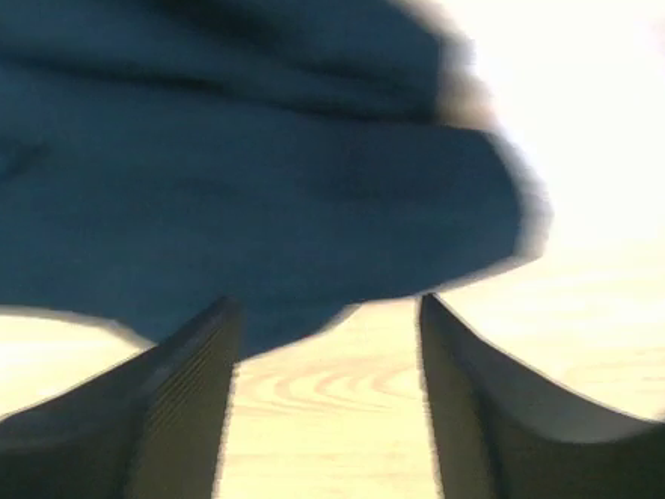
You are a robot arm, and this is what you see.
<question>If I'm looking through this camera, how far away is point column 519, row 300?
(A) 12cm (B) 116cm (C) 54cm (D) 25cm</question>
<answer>(D) 25cm</answer>
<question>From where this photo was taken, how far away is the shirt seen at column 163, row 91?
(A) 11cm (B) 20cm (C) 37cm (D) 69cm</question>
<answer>(B) 20cm</answer>
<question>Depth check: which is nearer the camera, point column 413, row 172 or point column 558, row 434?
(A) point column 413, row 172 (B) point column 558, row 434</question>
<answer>(B) point column 558, row 434</answer>
